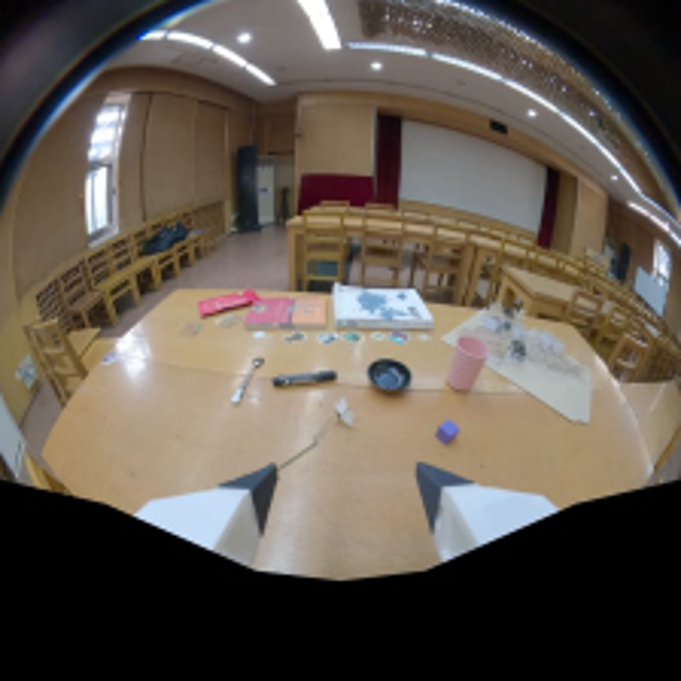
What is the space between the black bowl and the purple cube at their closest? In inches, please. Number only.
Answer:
4.6
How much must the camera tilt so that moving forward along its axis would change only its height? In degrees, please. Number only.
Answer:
55
